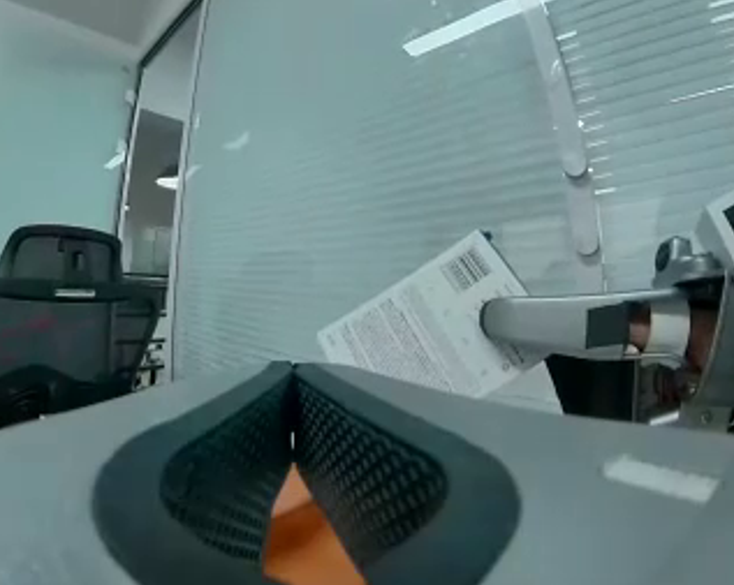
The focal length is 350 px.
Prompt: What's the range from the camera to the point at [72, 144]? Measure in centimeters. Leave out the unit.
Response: 135.2

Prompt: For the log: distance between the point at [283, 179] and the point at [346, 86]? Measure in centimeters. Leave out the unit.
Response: 25.5

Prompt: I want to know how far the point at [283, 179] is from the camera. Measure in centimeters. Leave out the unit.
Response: 75.6

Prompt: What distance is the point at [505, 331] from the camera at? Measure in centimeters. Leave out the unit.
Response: 19.6

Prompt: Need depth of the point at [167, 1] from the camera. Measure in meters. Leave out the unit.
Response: 1.313

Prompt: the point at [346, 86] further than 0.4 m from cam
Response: Yes.

